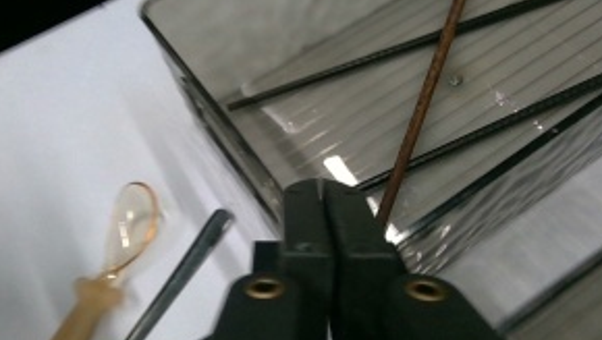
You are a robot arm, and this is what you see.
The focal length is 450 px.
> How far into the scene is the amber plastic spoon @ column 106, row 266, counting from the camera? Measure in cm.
21.1
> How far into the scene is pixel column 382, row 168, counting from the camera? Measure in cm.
22.7
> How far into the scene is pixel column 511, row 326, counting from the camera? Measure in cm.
18.2
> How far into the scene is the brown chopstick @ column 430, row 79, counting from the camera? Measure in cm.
24.7
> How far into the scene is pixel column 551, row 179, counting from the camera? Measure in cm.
18.9
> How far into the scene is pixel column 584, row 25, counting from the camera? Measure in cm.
26.4
